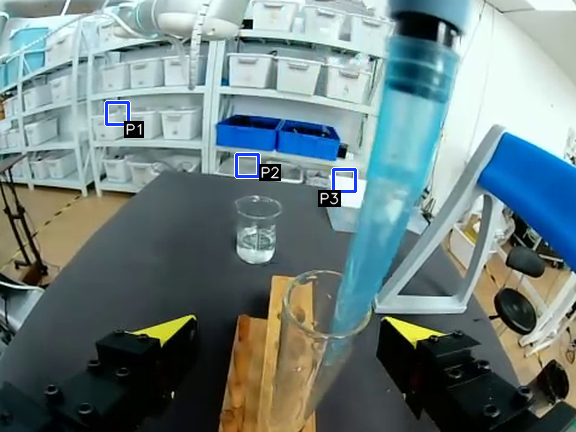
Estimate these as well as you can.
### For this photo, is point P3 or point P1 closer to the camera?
point P3

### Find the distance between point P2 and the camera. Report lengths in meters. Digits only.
2.10

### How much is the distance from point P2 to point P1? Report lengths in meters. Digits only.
1.21

